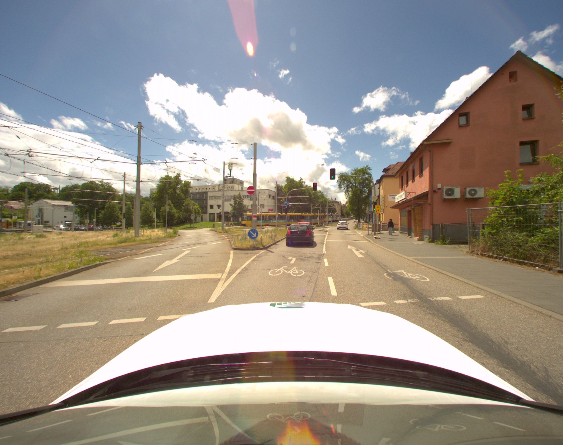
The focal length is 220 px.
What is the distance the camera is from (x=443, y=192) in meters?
13.6

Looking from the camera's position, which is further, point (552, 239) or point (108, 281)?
point (552, 239)

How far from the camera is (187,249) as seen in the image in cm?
1209

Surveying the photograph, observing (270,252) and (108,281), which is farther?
(270,252)

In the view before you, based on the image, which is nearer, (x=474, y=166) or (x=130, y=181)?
(x=474, y=166)

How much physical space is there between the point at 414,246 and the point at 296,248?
6.62 m

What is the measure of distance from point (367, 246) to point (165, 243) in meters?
13.8

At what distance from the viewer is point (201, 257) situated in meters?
9.54

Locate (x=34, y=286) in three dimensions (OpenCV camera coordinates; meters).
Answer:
(-6.07, 1.54, 5.39)

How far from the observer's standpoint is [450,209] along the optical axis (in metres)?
13.7

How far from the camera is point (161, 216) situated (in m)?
68.4

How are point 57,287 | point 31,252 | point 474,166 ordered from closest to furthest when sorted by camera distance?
point 57,287 → point 31,252 → point 474,166

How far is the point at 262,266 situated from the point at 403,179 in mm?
20726

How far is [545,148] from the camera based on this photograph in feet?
39.9

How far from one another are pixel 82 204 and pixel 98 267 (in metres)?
96.7

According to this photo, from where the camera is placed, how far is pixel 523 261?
7.04 m

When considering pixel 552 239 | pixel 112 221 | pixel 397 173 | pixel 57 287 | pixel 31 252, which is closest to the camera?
pixel 57 287

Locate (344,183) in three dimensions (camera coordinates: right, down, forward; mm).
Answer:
(13986, -8515, 47619)

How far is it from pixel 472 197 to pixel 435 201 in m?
1.97

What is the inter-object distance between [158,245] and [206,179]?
6.48m

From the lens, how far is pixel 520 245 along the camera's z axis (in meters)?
7.14

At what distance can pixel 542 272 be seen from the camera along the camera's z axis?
19.0 feet

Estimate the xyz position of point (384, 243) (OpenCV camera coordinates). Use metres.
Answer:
(6.65, 1.36, 13.84)
